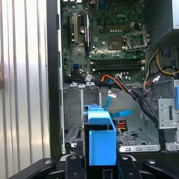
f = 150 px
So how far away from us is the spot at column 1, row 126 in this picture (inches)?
17.9in.
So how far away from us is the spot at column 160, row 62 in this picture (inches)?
18.0in.
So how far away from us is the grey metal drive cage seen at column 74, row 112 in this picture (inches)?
17.9in.
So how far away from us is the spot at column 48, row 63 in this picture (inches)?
11.2in.
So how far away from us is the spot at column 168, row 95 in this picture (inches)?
12.6in.
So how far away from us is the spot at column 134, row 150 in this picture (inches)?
11.3in.
